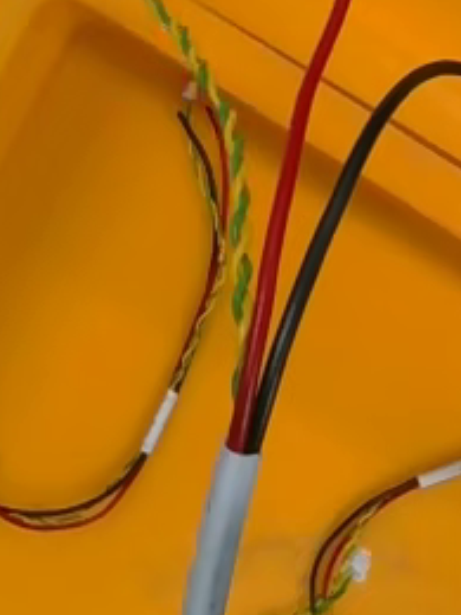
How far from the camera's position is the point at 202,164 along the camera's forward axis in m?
0.309

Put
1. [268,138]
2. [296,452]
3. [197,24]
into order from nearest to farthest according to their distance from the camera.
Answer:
[197,24] → [268,138] → [296,452]

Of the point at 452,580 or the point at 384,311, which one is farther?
the point at 452,580

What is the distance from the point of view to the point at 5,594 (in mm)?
352

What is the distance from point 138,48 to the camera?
0.298m

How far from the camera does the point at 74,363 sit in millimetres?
328

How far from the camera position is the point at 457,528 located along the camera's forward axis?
35.0 cm

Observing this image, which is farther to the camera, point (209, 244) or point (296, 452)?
point (296, 452)

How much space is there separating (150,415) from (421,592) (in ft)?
0.398

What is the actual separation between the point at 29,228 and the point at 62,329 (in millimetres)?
37

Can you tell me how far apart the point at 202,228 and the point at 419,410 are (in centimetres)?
10.1

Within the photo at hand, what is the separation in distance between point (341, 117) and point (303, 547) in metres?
0.174

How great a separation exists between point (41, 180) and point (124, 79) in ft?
0.145

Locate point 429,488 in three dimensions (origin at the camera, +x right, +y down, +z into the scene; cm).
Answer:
(7.1, 6.4, 34.5)

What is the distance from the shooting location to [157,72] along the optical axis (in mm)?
301

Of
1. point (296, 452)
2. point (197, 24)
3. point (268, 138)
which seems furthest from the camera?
point (296, 452)

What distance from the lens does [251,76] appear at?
0.240 metres

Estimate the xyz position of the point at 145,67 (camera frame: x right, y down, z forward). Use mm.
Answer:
(-28, -79, 300)

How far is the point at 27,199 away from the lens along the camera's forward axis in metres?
0.311

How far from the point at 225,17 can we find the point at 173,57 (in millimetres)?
18

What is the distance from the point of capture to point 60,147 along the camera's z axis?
1.007 feet

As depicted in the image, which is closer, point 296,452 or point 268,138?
point 268,138

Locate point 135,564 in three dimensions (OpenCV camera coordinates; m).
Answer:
(-0.035, 0.093, 0.350)
